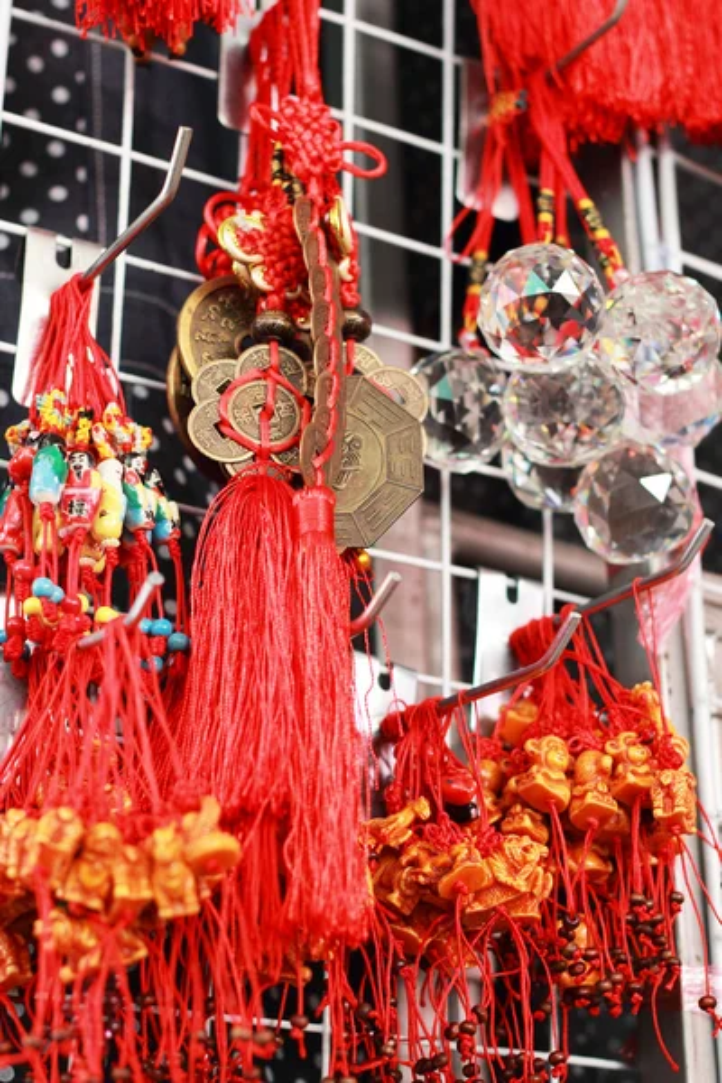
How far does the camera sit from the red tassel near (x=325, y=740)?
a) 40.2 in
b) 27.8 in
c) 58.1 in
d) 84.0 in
b) 27.8 in
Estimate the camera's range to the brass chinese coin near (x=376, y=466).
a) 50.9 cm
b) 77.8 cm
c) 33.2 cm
b) 77.8 cm
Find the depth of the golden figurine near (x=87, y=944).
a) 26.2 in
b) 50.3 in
a) 26.2 in
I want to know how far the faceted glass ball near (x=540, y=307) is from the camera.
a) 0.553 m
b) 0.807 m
b) 0.807 m
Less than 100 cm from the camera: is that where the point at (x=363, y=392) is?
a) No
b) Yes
b) Yes
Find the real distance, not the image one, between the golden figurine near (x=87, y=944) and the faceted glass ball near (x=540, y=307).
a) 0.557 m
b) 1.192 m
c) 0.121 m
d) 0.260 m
d) 0.260 m
